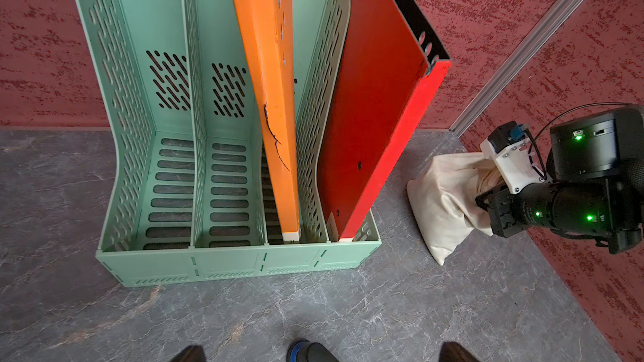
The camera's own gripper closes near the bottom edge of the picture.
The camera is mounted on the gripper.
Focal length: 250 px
<question>Compute the distance along the gripper's forward axis from the finger tips to the red folder located at (394, 67). Reply in plain English.</question>
<answer>The red folder located at (394, 67): 0.141 metres.</answer>
<question>Operator question: is the red folder located at (394, 67) to the gripper's left in this view?</question>
<answer>no</answer>
<question>need the TCP aimed at the red folder located at (394, 67), camera frame up or down? Reply in plain English.</question>
<answer>I'd say up.</answer>
